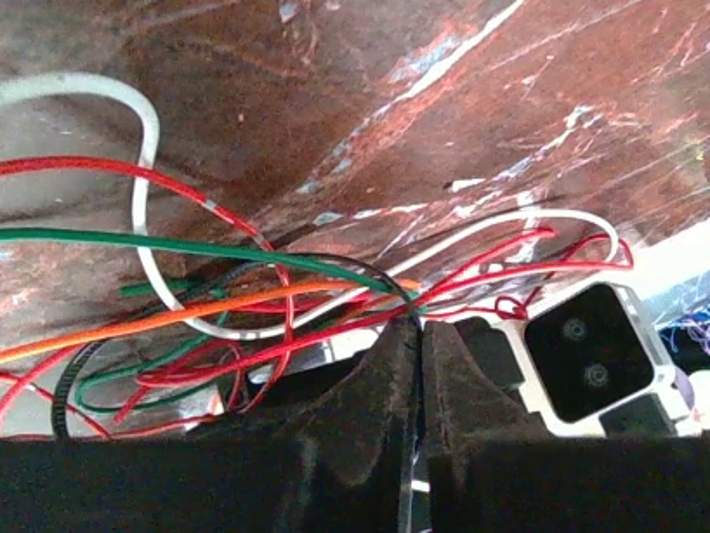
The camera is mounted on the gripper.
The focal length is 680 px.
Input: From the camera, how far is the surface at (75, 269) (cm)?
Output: 12 centimeters
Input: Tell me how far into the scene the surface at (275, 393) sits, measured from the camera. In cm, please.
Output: 22 centimeters
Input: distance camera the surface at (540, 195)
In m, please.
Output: 0.17 meters
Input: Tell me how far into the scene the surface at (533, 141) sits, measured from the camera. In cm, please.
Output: 14 centimeters
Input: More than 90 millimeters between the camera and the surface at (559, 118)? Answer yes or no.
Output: yes
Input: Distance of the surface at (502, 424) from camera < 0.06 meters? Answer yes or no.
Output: no
